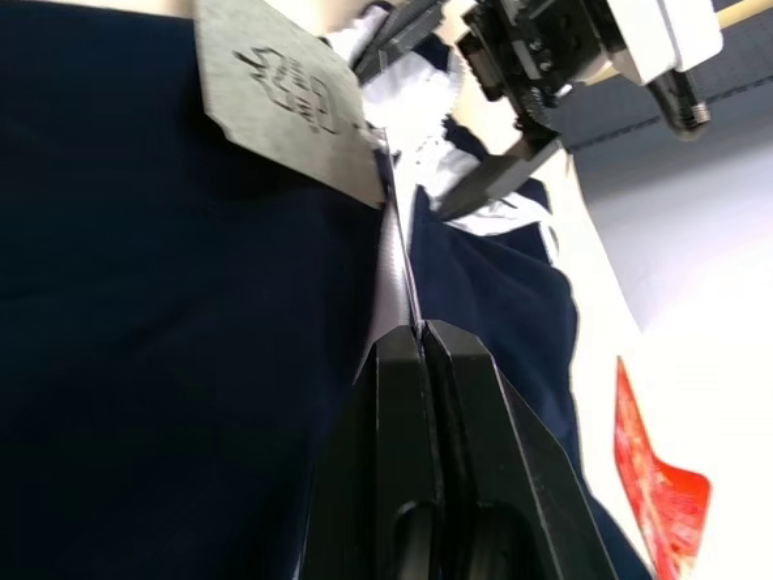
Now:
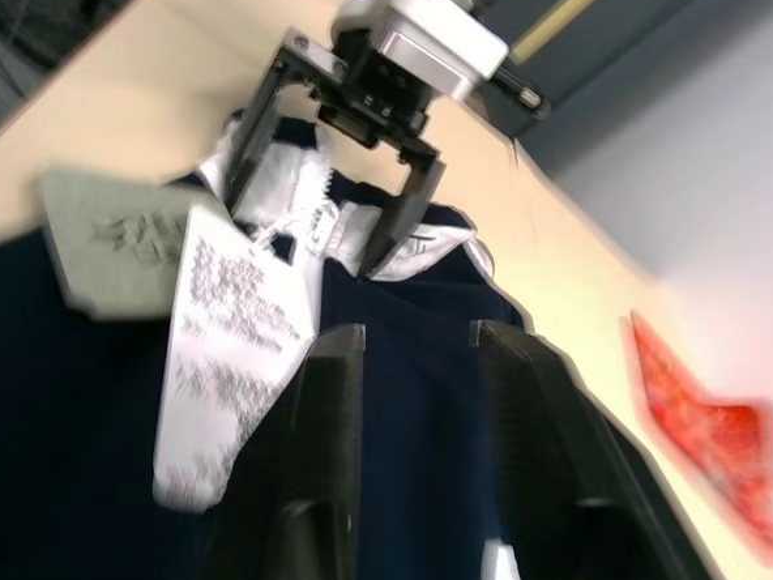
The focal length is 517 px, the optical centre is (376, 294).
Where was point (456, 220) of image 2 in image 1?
[542, 199]
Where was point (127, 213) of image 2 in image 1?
[270, 45]
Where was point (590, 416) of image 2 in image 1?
on the gripper
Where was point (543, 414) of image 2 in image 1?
on the gripper
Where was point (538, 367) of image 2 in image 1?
on the gripper
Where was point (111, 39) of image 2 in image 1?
out of view
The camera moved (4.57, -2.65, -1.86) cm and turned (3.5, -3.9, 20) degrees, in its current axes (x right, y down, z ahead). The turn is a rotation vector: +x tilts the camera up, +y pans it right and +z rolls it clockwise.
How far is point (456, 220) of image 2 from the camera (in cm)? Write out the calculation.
Match in image 1: (542, 199)
Lens distortion: small
With the camera's turn undone = (542, 199) rotated by (-3.5, 3.9, -20) degrees = (541, 172)
Parallax in x = 541 - 456 = 85 px
Pixels from centre = 541 - 376 = 165 px
Depth = (focal length × move right - pixels from centre × move ahead) / parallax = (517 × 4.57 - 165 × (-1.86)) / 85 = (2362.69 - (-306.9)) / 85 = 2669.59 / 85 = 31.4 cm
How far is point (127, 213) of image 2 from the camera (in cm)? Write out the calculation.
Match in image 1: (270, 45)
Lens distortion: small
With the camera's turn undone = (270, 45) rotated by (-3.5, 3.9, -20) degrees = (238, 129)
Parallax in x = 238 - 127 = 111 px
Pixels from centre = 238 - 376 = -138 px
Depth = (focal length × move right - pixels from centre × move ahead) / parallax = (517 × 4.57 - (-138) × (-1.86)) / 111 = (2362.69 - 256.68) / 111 = 2106.01 / 111 = 19.0 cm
